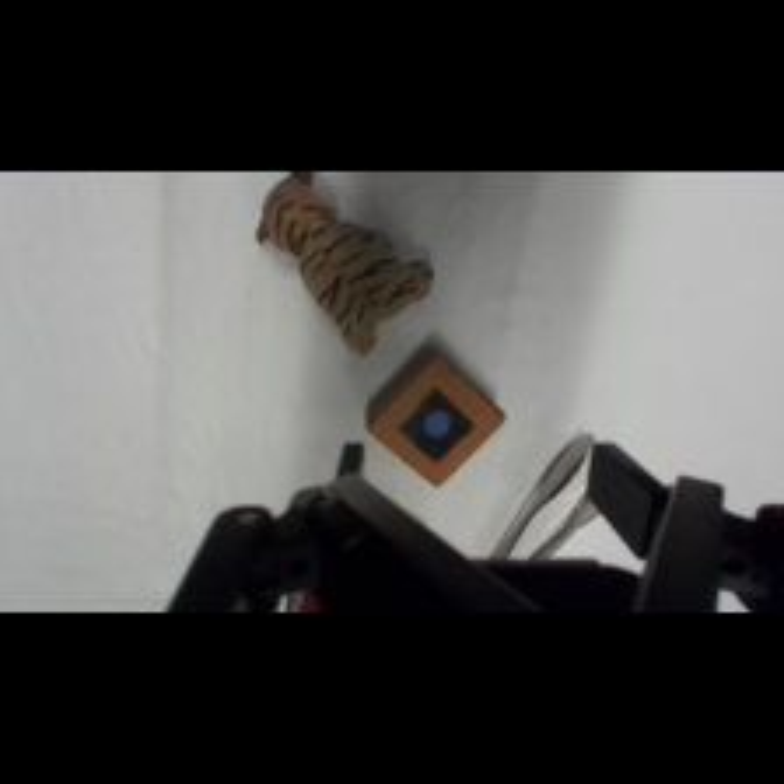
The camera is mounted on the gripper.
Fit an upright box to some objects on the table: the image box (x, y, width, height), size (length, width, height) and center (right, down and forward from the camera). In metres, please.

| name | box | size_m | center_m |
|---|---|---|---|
| tiger plush toy | [259, 172, 175, 182] | [0.133, 0.085, 0.082] | [-0.041, -0.106, 0.326] |

